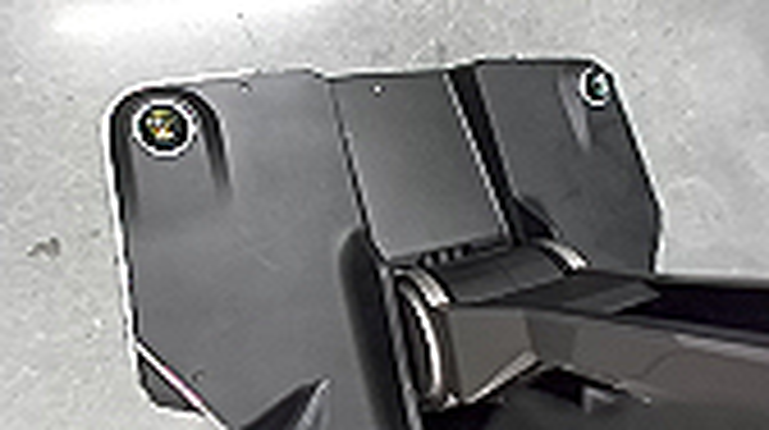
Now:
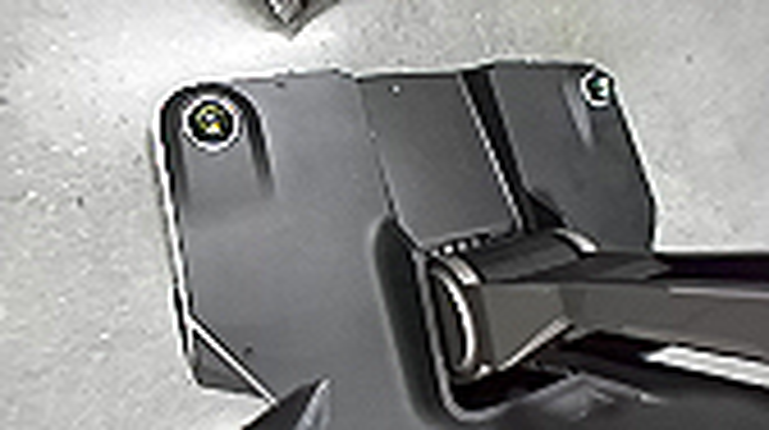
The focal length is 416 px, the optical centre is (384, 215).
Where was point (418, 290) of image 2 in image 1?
[386, 309]
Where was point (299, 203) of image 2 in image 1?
[260, 213]
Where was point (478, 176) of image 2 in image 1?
[462, 180]
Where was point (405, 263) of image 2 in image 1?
[372, 280]
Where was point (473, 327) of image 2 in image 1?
[441, 354]
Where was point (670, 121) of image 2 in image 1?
[683, 119]
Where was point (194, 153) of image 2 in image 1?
[144, 159]
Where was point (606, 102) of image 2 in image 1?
[605, 101]
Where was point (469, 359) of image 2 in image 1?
[437, 386]
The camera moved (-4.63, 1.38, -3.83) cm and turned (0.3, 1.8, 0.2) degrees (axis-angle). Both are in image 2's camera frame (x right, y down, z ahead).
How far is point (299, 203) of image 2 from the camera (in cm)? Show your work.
Match in image 1: (260, 213)
Lens distortion: small
Without the rotation = (260, 213) rotated by (-0.3, -1.8, -0.2) degrees = (246, 216)
Disparity in x = 246 - 299 = -53 px
Pixels from centre = 246 - 384 = -138 px
Depth = (focal length * move right - pixels from centre * move ahead) / disparity = (416 * (-4.63) - (-138) * (-3.83)) / (-53) = (-1926.08 - 528.54) / (-53) = -2454.62 / (-53) = 46.3 cm
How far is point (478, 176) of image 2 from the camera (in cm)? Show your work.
Match in image 1: (462, 180)
Lens distortion: small
Without the rotation = (462, 180) rotated by (-0.3, -1.8, -0.2) degrees = (448, 182)
Disparity in x = 448 - 478 = -30 px
Pixels from centre = 448 - 384 = 64 px
Depth = (focal length * move right - pixels from centre * move ahead) / disparity = (416 * (-4.63) - 64 * (-3.83)) / (-30) = (-1926.08 - (-245.12)) / (-30) = -1680.96 / (-30) = 56.0 cm
